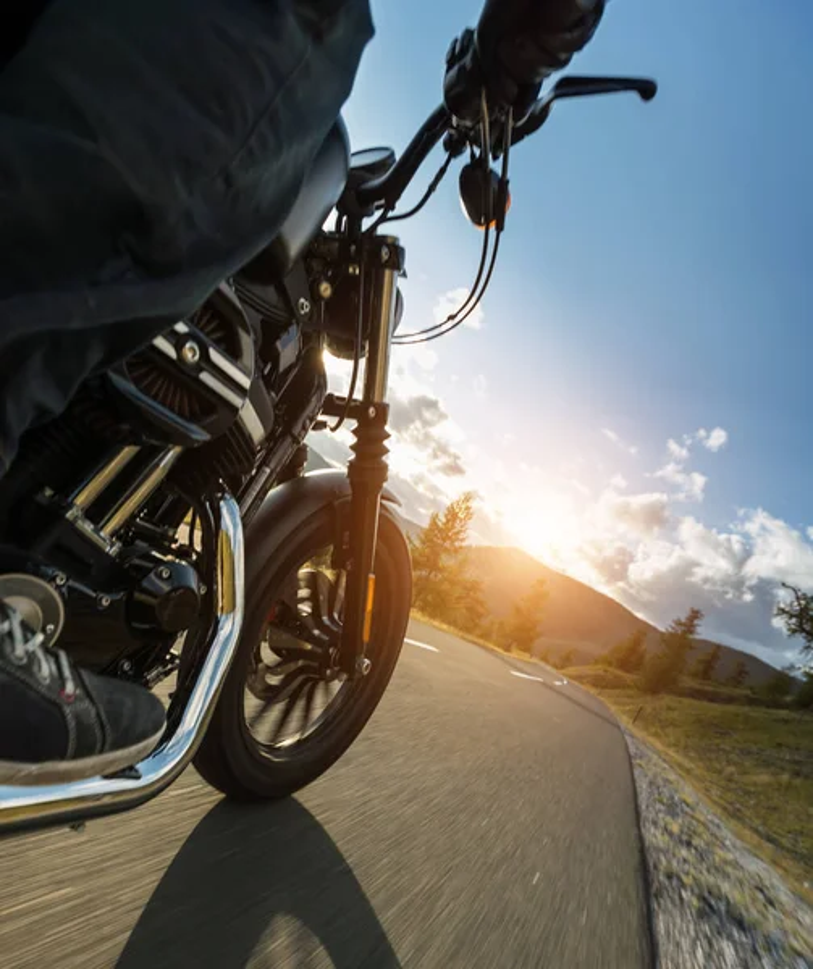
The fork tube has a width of 2 in.
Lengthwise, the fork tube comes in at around 26 in.
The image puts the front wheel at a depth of 47 in.
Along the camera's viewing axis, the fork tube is 45 in out.
